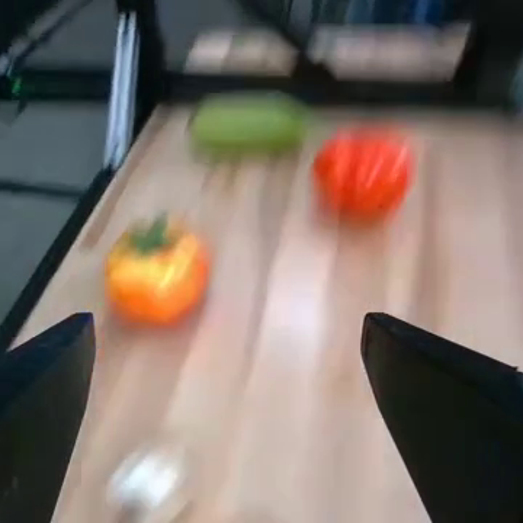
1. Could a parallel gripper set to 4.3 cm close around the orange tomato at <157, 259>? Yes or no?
No
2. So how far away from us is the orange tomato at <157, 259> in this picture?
33.3 cm
